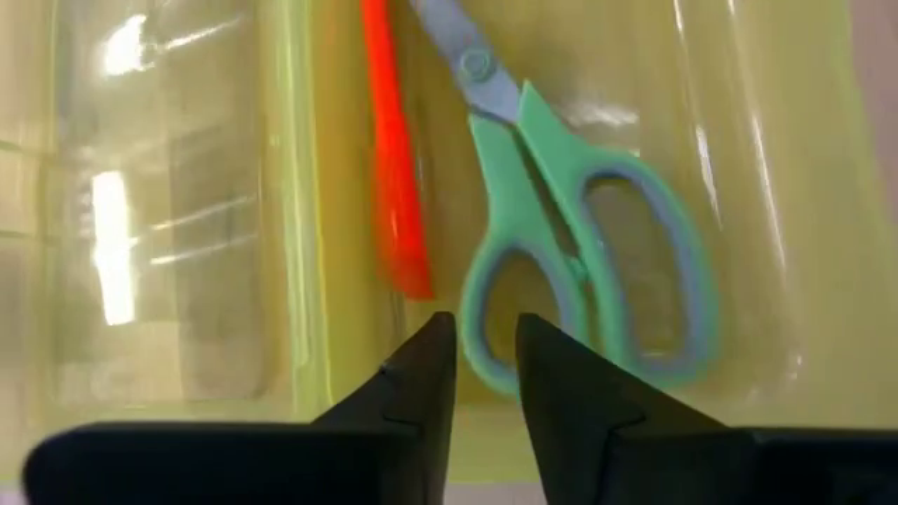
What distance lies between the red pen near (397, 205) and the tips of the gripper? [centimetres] 6.6
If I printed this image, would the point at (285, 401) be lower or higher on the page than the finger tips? lower
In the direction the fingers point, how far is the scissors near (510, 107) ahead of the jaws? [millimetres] 70
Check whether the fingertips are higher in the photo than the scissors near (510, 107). no
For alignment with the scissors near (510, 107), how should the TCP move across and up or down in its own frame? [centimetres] right by 1.0 and up by 5.0
